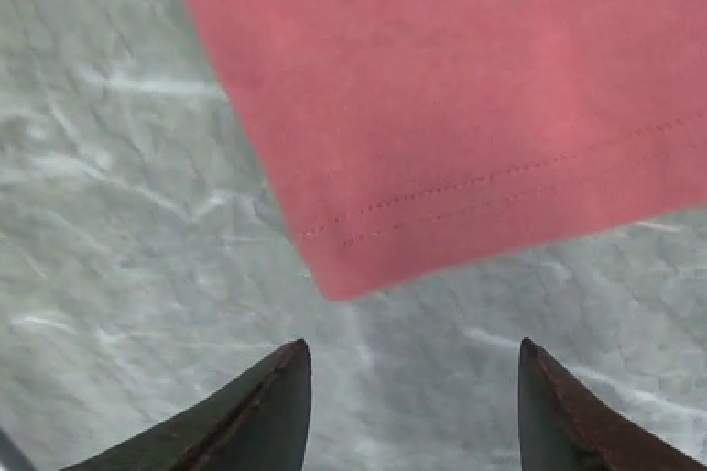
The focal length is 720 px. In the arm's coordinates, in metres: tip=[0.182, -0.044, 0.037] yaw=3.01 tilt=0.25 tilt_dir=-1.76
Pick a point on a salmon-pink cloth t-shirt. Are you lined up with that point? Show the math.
Salmon-pink cloth t-shirt: at (488, 43)
Spot straight below the gripper: (413, 273)
Error right in the image ≈ 0.016 m
Error up in the image ≈ 0.056 m
Image right, in the arm's axes = (cos(yaw), sin(yaw)) = (cos(3.01), sin(3.01)) = (-0.991, 0.131)
Image up, in the arm's axes = (-sin(yaw), cos(yaw)) = (-0.131, -0.991)
Move = error right × image right + error up × image up = 0.016 × (-0.991, 0.131) + 0.056 × (-0.131, -0.991) = (-0.023, -0.053) m
Goal = tip + move = (0.182, -0.044) + (-0.023, -0.053) = (0.159, -0.097) m
Distance to move = √((-0.023)² + (-0.053)²) = 0.058 m
Lined up (within 0.02 m)? 0.058 ≥ 0.02, so no
